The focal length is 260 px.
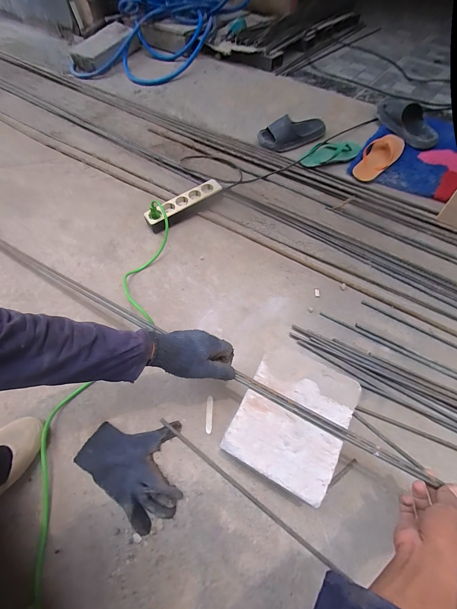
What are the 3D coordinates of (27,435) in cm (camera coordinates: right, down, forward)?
(-35.5, 23.3, 47.1)

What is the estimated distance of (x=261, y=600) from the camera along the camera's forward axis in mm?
382

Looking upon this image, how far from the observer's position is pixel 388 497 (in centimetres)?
44.7

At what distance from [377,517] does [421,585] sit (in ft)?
0.690

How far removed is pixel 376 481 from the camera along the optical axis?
46.0 cm

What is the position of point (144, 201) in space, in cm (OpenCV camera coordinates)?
(-26.5, -32.5, 83.1)

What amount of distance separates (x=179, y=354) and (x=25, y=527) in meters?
0.381

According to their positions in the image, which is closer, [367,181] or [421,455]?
[421,455]

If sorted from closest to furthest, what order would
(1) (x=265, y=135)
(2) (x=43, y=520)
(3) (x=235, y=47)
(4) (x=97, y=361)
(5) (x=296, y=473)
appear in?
(4) (x=97, y=361) < (5) (x=296, y=473) < (2) (x=43, y=520) < (1) (x=265, y=135) < (3) (x=235, y=47)

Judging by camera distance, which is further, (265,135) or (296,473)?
(265,135)

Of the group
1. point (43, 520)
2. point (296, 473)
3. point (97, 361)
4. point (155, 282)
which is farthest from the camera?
point (155, 282)

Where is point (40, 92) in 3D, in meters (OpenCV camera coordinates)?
(-1.033, -1.167, 1.450)

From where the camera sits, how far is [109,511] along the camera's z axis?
43.7 cm

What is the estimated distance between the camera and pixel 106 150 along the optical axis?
103.1cm

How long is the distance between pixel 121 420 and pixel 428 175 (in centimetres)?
120.9

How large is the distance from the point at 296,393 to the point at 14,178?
3.716 ft

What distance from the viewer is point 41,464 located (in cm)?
46.8

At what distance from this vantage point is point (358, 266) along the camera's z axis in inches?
28.38

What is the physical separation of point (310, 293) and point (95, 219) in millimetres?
663

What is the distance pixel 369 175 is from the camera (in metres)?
0.941

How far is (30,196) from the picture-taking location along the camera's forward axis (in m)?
0.844

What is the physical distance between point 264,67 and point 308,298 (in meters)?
1.391
